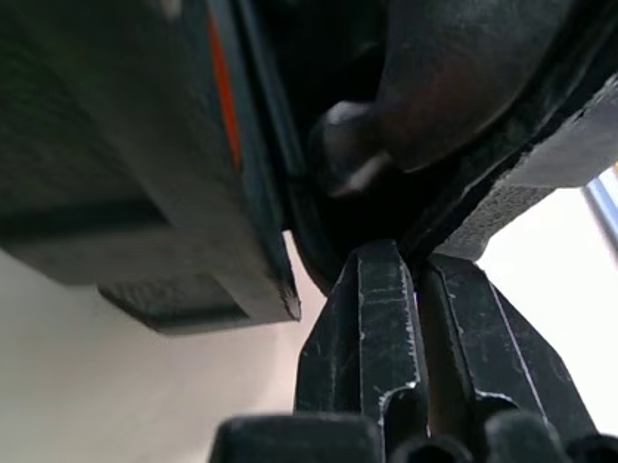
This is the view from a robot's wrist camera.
| spatial distance pixel 574,149 to pixel 512,142 (inches) | 0.3 |
| farther from viewpoint pixel 390,255 vs pixel 260,423 | pixel 390,255 |
| more distant of pixel 589,245 / pixel 574,149 | pixel 589,245 |
| distance from camera to pixel 140,3 (inches) | 2.2 |
| pixel 472,207 to pixel 390,255 straight line (inches) | 0.6 |
| camera range to pixel 512,142 (inches) | 2.8 |
| range to pixel 472,207 (inches) | 3.3 |
